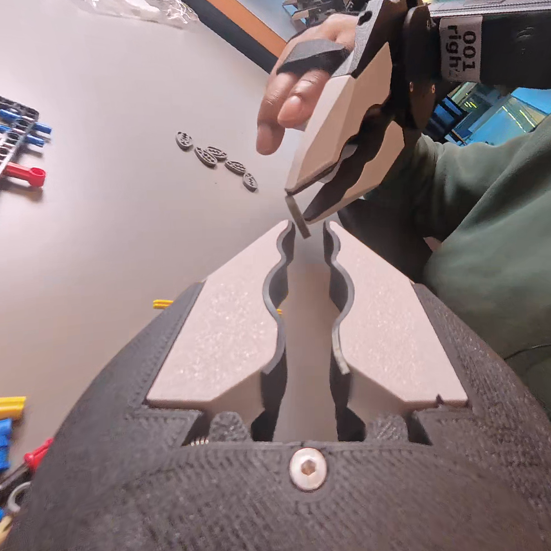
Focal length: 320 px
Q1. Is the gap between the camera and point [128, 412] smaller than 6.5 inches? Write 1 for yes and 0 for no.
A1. 1

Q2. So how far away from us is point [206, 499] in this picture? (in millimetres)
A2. 51 millimetres

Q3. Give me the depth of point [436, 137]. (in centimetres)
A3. 307.9 centimetres

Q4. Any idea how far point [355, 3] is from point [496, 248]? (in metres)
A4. 2.133 metres

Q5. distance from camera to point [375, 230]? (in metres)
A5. 0.373 metres

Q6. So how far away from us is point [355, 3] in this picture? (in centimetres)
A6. 170.5 centimetres

